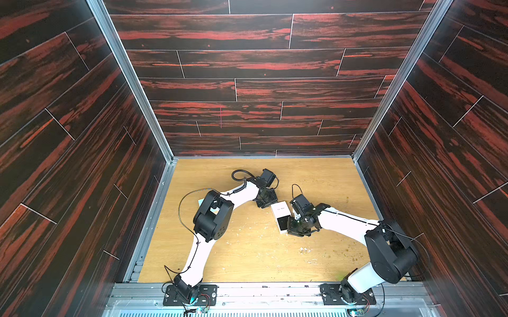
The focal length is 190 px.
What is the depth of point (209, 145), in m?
1.171
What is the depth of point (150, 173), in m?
1.043
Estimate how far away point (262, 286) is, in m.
0.785
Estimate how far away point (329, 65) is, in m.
0.821
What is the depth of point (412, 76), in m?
0.817
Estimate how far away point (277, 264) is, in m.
0.834
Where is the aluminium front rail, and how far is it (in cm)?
(272, 300), 74.9 cm
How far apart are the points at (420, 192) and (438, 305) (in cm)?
41.9
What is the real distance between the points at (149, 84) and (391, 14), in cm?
100.5
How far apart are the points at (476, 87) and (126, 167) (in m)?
1.274
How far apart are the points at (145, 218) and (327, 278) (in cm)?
91.4
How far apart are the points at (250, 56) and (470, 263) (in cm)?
104.1
